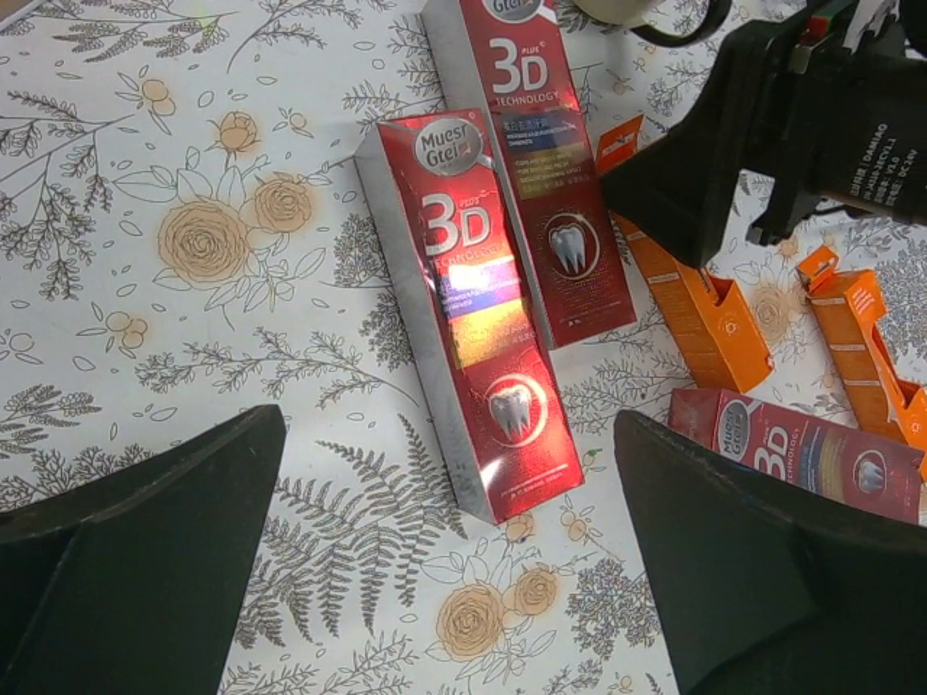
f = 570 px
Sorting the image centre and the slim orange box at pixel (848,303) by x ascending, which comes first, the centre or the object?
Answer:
the centre
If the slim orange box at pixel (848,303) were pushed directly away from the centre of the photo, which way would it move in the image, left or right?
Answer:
right
